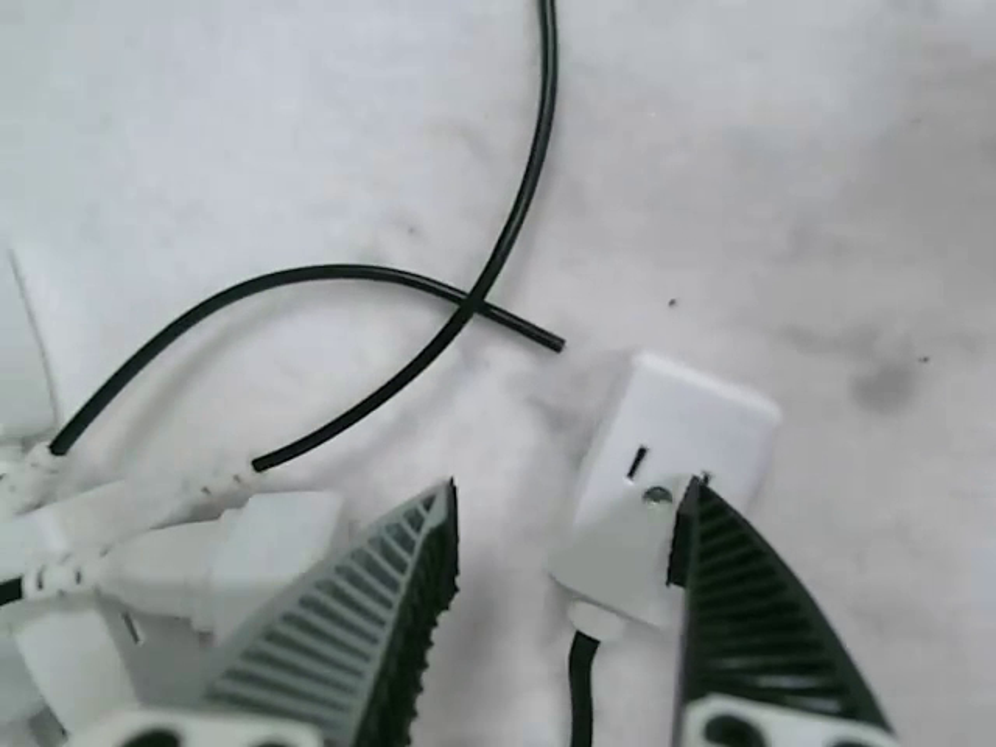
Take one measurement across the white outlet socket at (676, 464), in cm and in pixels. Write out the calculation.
Physical size ≈ 4.8 cm
Endpoints: (611, 609), (715, 378)
Apparent size = √((715 − 611)² + (609 − 378)²) = 253 px
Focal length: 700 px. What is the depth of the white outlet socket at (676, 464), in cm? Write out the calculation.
Distance = focal length × physical size ÷ apparent size = 700 × 4.8 ÷ 253 = 13.3 cm
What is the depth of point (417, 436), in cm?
15.6
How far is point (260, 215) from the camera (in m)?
0.157
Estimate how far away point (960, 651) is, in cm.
14.1
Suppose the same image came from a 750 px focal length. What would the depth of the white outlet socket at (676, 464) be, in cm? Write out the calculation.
Distance = focal length × physical size ÷ apparent size = 750 × 4.8 ÷ 253 = 14.2 cm
